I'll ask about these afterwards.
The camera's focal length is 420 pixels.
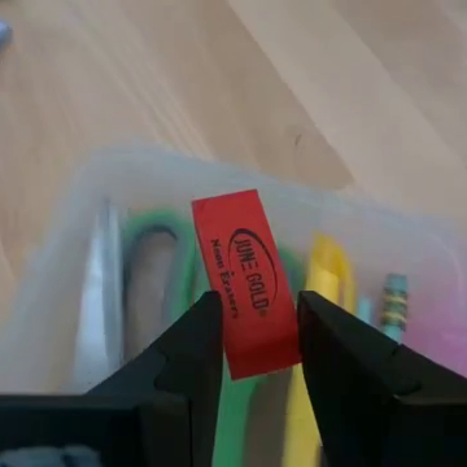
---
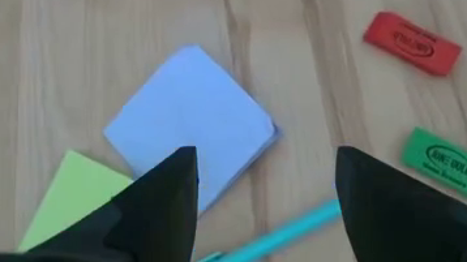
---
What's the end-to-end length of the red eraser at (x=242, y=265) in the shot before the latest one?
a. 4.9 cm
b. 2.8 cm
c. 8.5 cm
a
